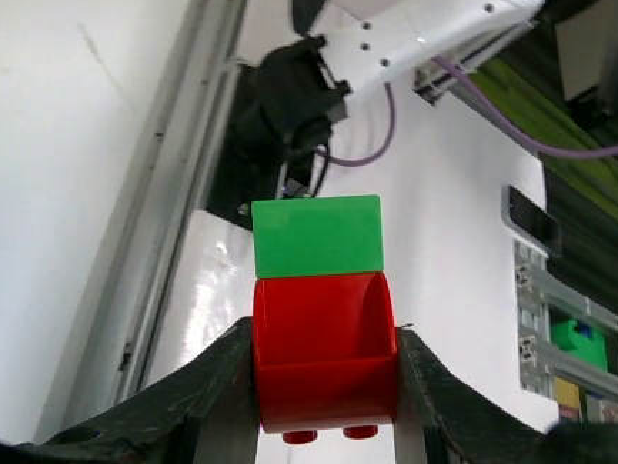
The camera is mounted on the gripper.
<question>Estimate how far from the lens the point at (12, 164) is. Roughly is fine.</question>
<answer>Around 47 centimeters.</answer>
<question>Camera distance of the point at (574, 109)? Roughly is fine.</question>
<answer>Depth: 362 centimeters.</answer>
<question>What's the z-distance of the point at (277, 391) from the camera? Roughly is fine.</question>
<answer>Somewhere near 12 centimeters.</answer>
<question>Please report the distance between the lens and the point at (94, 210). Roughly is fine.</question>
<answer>About 50 centimeters from the camera.</answer>
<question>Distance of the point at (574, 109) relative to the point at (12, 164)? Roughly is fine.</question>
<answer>approx 379 centimeters</answer>
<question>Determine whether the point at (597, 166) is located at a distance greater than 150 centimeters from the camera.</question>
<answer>yes</answer>
